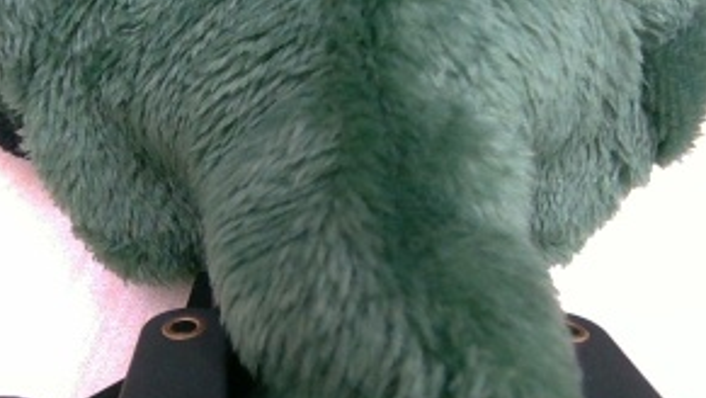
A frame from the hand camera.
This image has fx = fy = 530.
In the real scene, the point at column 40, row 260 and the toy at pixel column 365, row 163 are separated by 9.7 centimeters, point to point.
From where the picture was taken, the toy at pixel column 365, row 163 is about 7.0 centimeters away.
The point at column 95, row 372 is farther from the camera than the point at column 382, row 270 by 5.0 centimeters.
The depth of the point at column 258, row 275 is 7.0 centimeters.
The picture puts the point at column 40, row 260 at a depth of 12.3 centimeters.
